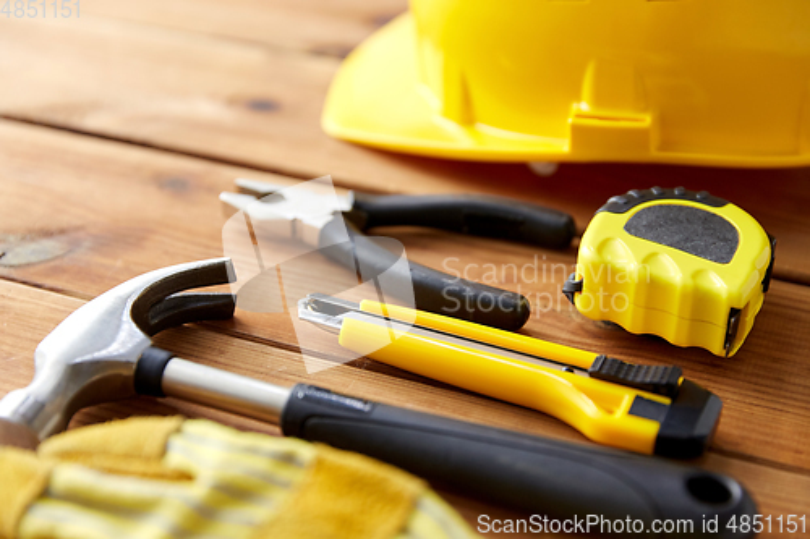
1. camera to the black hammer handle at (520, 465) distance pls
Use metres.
0.401 m
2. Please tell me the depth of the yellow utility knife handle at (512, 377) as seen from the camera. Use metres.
0.445 m
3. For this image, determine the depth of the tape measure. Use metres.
0.463 m
